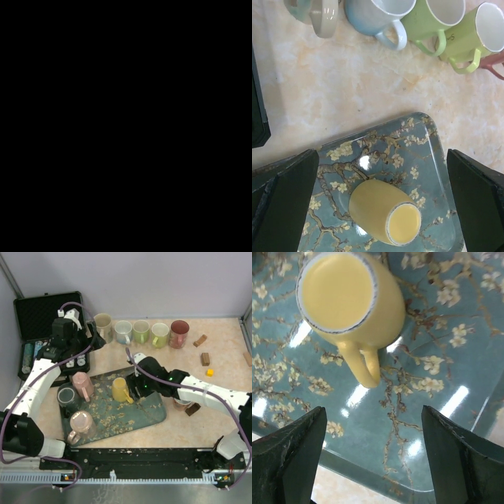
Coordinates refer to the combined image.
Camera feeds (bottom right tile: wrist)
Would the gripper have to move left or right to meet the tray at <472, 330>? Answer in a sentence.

Compared with the jaws, the tray at <472, 330> is off to the right.

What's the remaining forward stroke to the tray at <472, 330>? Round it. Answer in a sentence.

The fingertips would come level with the tray at <472, 330> after a forward move of 0.11 meters.

